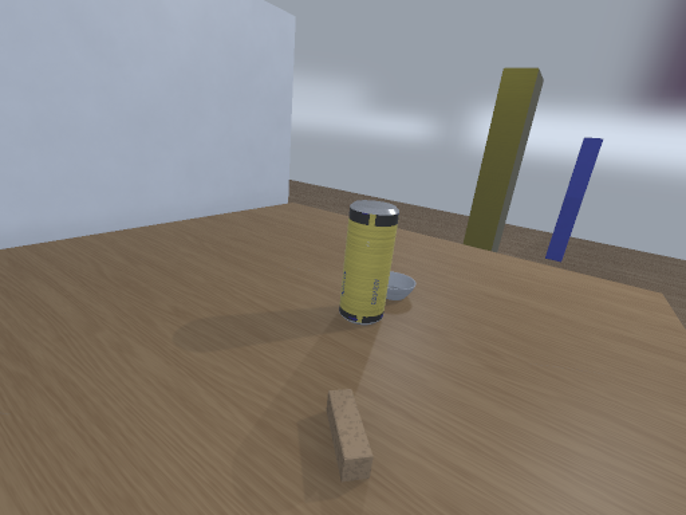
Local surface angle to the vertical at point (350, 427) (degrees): 90
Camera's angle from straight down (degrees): 70
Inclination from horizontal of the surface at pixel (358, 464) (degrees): 89
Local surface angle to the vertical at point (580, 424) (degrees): 90
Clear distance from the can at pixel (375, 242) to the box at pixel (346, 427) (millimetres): 123
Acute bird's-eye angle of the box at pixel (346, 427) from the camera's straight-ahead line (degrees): 14
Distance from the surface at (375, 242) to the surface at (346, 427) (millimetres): 180
